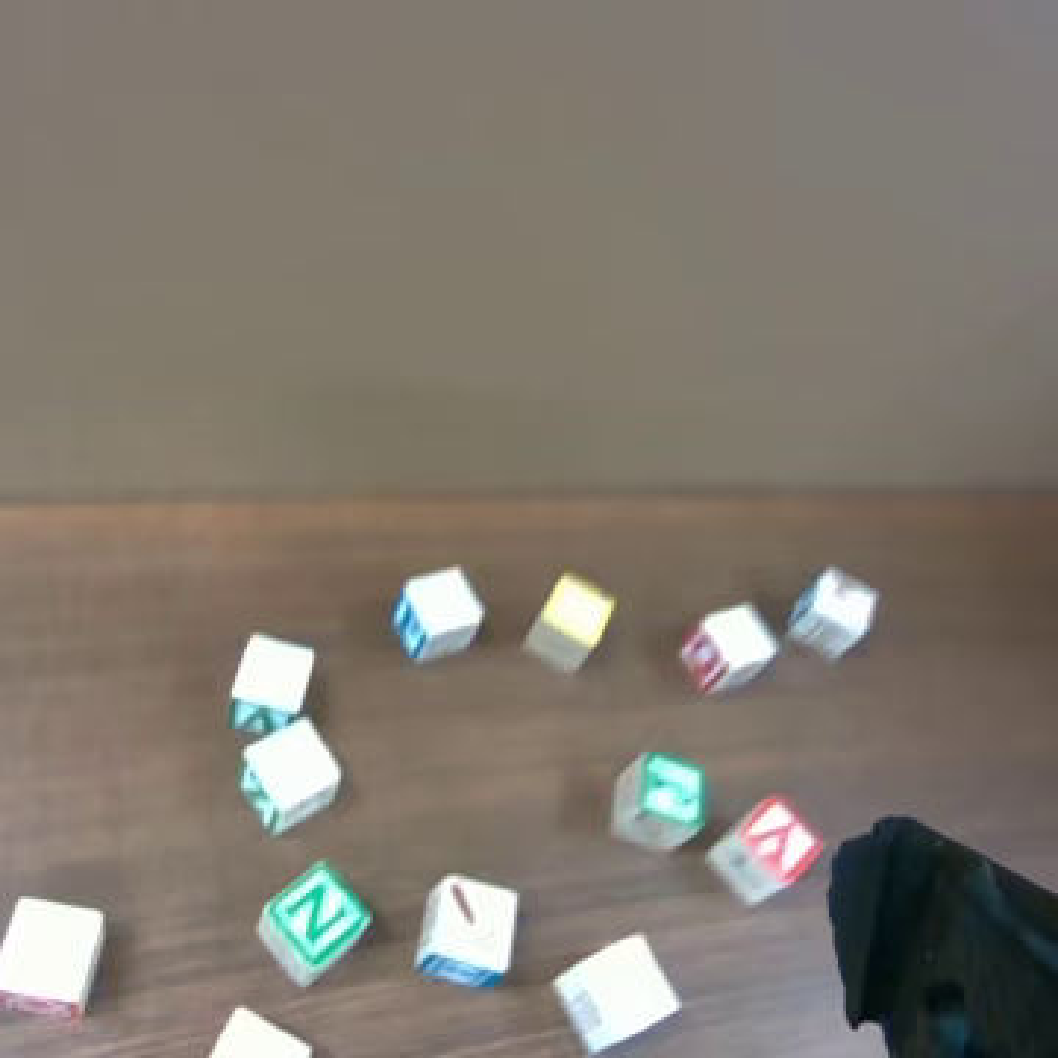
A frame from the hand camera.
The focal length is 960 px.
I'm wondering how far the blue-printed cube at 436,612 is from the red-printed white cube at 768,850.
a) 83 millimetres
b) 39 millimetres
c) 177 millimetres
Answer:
c
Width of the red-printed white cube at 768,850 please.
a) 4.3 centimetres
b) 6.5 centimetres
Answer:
a
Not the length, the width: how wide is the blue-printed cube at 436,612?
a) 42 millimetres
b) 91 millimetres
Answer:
a
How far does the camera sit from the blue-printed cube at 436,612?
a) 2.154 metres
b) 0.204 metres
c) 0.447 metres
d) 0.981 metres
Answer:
c
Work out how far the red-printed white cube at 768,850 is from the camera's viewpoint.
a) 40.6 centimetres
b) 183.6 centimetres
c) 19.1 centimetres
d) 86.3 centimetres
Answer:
a
